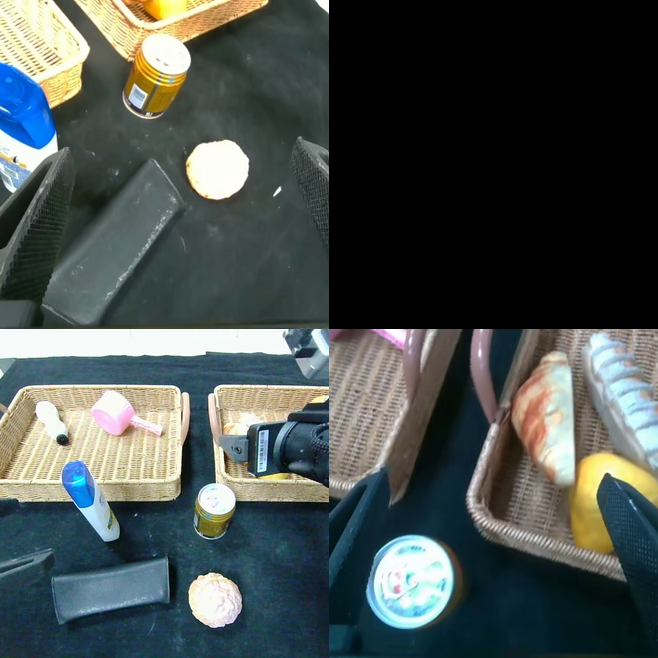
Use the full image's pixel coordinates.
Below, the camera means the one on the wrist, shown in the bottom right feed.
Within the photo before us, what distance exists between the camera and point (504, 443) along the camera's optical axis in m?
0.284

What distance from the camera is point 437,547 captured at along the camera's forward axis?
0.200 metres

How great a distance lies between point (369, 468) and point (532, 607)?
0.705ft

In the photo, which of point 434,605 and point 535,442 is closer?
point 434,605

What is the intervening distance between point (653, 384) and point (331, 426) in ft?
1.160

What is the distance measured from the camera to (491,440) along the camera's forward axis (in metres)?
0.243

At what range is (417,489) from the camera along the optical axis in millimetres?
304

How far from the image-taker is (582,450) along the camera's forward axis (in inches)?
12.16

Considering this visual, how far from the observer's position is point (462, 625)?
0.871 feet

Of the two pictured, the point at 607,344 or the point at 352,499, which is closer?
the point at 352,499

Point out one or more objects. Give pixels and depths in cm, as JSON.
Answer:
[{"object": "croissant", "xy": [549, 416], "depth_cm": 23.3}, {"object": "can", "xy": [412, 583], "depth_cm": 19.4}, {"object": "yellow fruit", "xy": [589, 519], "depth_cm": 24.1}, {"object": "long pale bread", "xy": [630, 403], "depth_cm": 25.2}]

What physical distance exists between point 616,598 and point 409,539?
0.624 ft

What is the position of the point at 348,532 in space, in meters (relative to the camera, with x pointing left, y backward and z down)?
(0.045, -0.088, 0.012)

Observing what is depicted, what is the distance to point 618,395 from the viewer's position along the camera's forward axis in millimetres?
256

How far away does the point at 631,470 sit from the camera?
0.756 feet

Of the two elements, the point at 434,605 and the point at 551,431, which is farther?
the point at 551,431

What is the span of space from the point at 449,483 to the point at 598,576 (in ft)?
0.548

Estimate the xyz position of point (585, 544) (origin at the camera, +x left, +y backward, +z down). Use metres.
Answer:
(-0.075, -0.251, 0.043)
